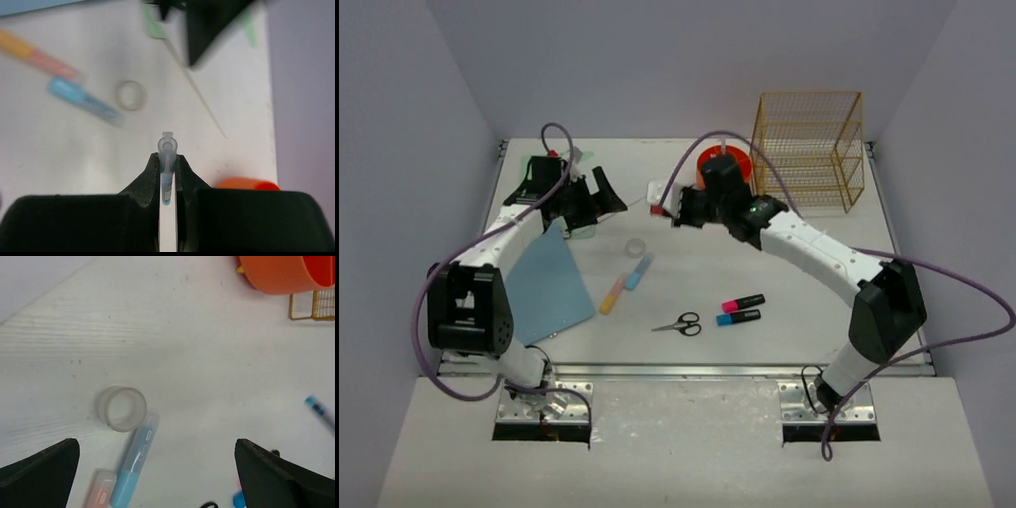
**Question:** My fingers vs the orange cup seen at (285, 271): how far apart, left to right?
A. left by 14.6 centimeters B. right by 14.6 centimeters
**Answer:** B.

